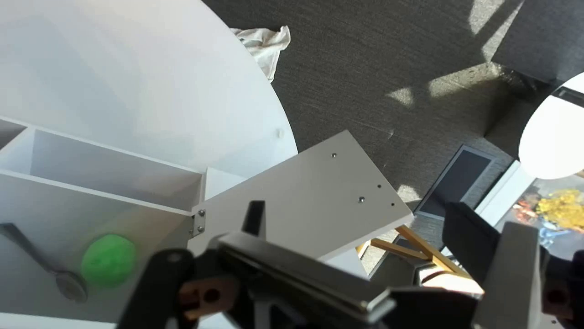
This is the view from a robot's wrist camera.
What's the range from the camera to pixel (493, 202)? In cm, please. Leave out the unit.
183.4

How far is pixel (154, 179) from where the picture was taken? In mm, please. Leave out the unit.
527

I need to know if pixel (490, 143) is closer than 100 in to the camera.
Yep.

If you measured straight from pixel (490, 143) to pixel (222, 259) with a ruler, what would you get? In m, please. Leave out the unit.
1.807

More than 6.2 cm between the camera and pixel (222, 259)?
Yep.

